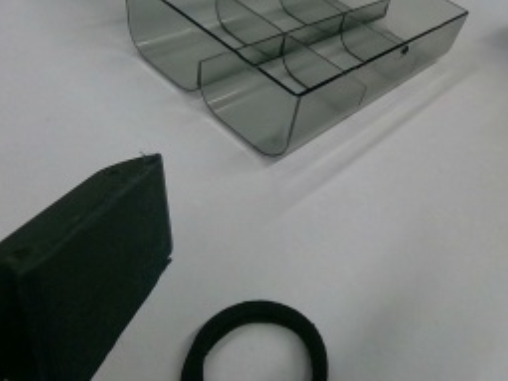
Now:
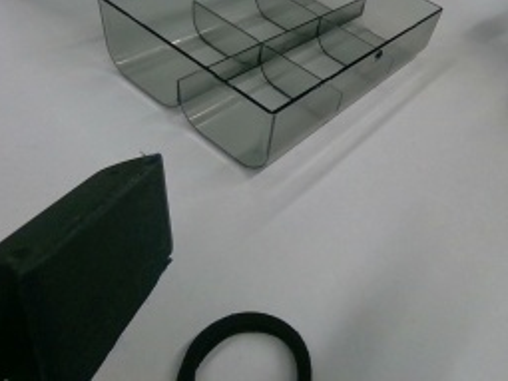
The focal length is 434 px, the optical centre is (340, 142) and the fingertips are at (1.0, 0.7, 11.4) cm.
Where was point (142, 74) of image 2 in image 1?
[162, 57]
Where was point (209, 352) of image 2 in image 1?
[219, 340]
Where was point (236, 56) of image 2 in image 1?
[257, 45]
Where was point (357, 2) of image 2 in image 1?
[381, 3]
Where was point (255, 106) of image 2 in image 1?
[280, 88]
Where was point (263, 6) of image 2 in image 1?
[287, 2]
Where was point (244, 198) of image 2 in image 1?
[260, 186]
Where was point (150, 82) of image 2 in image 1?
[170, 65]
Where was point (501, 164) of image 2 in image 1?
out of view
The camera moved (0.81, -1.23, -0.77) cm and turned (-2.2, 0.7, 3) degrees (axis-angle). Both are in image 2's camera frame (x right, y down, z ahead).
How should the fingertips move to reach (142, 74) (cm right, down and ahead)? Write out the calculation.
In image 1: (162, 57)
Lens distortion: small
With the camera's turn undone = (162, 57) rotated by (2.2, -0.7, -3) degrees = (150, 49)
Disparity in y = 49 - 74 = -25 px
Pixels from centre = 49 - 142 = -93 px
Depth = (focal length * move down - pixels from centre * move ahead) / disparity = (434 * (-1.23) - (-93) * (-0.77)) / (-25) = (-533.82 - 71.61) / (-25) = -605.43 / (-25) = 24.2 cm
Right of the camera = (x - centre x) * depth / focal length = (142 - 340) * 24.2 / 434 = -11.0 cm
Down from the camera = (y - centre y) * depth / focal length = (74 - 142) * 24.2 / 434 = -3.8 cm
Offset = (right, down, depth) - fingertips = (-11.0, -3.8, 24.2) - (1.0, 0.7, 11.4) = (-12.0, -4.5, 12.8) cm
Between the fingers? no
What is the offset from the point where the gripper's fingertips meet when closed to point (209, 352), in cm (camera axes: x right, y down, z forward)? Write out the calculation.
In image 1: (219, 340)
Lens distortion: small
With the camera's turn undone = (219, 340) rotated by (2.2, -0.7, -3) degrees = (225, 327)
Disparity in y = 327 - 352 = -25 px
Pixels from centre = 327 - 142 = 185 px
Depth = (focal length * move down - pixels from centre * move ahead) / disparity = (434 * (-1.23) - 185 * (-0.77)) / (-25) = (-533.82 - (-142.45)) / (-25) = -391.37 / (-25) = 15.7 cm
Right of the camera = (x - centre x) * depth / focal length = (209 - 340) * 15.7 / 434 = -4.7 cm
Down from the camera = (y - centre y) * depth / focal length = (352 - 142) * 15.7 / 434 = 7.6 cm
Offset = (right, down, depth) - fingertips = (-4.7, 7.6, 15.7) - (1.0, 0.7, 11.4) = (-5.7, 6.9, 4.3) cm
Between the fingers? no
